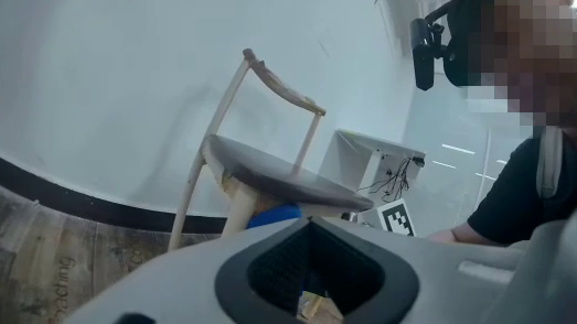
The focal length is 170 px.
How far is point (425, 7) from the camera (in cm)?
148.2
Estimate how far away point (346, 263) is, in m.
0.07
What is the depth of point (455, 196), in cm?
150.2
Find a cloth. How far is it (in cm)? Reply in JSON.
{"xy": [276, 215], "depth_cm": 19.2}
